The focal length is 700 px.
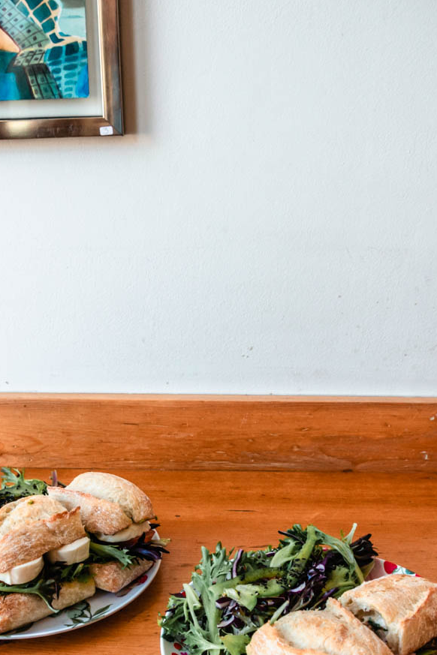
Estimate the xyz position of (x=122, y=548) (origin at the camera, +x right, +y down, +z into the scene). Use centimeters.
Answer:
(-13, 29, 89)

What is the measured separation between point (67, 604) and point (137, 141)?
0.79 meters

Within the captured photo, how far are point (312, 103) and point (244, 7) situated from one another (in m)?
0.20

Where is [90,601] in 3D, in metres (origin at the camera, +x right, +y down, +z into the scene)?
(-0.16, 0.35, 0.86)

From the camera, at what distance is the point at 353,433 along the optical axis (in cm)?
129

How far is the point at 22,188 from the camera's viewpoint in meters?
1.26

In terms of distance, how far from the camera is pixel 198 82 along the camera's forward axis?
123 centimetres

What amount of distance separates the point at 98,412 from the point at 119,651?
0.55m

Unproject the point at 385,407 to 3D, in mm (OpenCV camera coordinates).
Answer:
(307, 147, 1290)

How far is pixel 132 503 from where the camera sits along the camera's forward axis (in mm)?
918

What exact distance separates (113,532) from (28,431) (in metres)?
0.49

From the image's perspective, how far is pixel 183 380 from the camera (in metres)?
1.33

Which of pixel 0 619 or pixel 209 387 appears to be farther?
pixel 209 387

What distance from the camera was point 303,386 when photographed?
1.33m

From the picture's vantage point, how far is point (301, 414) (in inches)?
50.7

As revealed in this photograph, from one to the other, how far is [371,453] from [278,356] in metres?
0.25

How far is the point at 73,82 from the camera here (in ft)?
3.93

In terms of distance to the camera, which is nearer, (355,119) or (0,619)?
(0,619)

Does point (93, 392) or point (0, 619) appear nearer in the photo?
point (0, 619)

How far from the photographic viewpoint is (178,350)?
1.32 m

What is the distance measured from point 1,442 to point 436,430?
2.68ft
